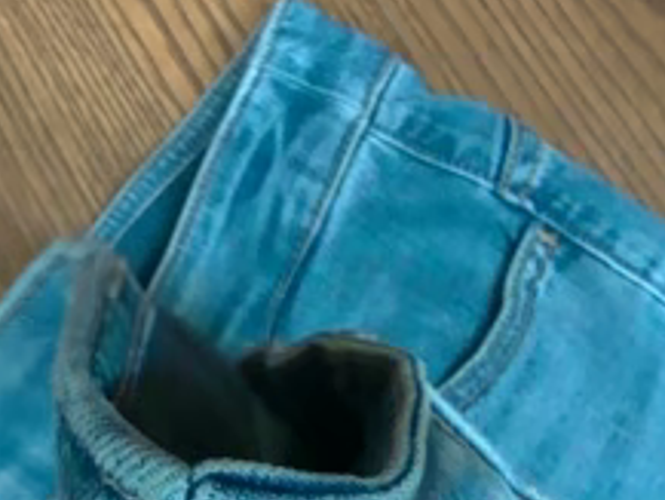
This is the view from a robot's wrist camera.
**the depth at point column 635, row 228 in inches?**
about 12.2in

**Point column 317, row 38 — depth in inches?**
about 12.3in

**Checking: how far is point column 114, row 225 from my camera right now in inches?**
about 11.4in

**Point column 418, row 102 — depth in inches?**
about 12.1in

